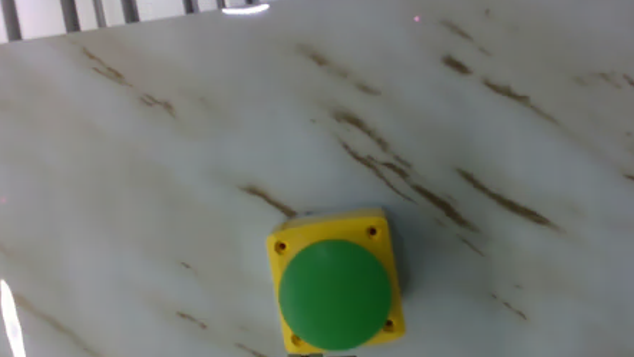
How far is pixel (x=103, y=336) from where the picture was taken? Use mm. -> ~442 millimeters
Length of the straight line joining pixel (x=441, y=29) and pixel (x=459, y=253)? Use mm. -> ~144 millimeters
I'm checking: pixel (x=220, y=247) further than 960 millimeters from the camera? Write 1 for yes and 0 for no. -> 0
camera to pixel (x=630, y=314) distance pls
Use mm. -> ~420 millimeters
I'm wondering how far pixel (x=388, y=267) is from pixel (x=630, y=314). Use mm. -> ~177 millimeters
